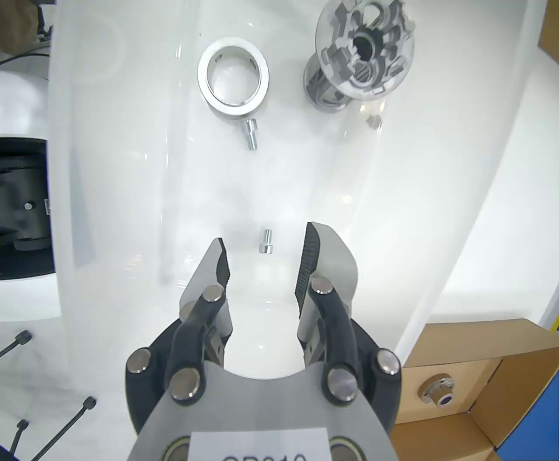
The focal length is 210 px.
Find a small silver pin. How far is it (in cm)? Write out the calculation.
Location: (265, 242)
Edges: (265, 253), (268, 229)
Apparent span = √((268 - 265)² + (253 - 229)²) = 24 px
Real span ≈ 2.4 cm
Distance from the camera = focal length · real span / apparent span = 210 · 2.4 / 24 = 21.0 cm
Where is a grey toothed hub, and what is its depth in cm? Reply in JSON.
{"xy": [360, 53], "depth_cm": 10.9}
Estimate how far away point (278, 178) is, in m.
0.18
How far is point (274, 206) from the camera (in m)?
0.19
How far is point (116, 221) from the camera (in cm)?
18.0
